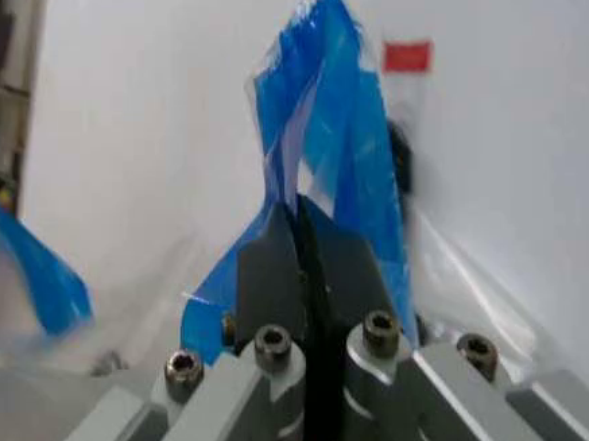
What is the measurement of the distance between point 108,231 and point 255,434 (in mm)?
724

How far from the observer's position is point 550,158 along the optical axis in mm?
408

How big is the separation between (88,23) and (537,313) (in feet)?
2.586

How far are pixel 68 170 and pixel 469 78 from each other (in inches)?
27.51

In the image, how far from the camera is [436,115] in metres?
0.459

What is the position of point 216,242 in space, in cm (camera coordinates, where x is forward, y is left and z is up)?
(60.4, 11.0, -2.3)

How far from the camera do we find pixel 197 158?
0.628 meters

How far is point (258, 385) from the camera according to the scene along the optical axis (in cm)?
7.5

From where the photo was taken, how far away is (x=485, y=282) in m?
0.417

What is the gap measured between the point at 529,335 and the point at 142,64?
60.5 cm

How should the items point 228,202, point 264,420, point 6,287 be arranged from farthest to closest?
point 228,202, point 6,287, point 264,420

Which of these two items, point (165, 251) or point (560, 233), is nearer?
point (560, 233)

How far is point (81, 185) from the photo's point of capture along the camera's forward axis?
2.544ft

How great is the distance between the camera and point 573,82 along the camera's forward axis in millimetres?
403

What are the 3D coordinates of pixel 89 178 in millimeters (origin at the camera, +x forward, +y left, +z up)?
(764, 373, 57)

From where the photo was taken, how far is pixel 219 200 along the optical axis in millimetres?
603

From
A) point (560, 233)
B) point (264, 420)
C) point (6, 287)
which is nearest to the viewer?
point (264, 420)

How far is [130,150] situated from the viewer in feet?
2.322

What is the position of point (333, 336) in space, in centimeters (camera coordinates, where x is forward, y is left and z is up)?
(9.4, -0.8, -1.8)

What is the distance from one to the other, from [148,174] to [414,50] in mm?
420

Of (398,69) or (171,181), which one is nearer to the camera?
(398,69)

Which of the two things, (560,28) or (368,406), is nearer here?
(368,406)

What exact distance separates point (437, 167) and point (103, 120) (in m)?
0.572
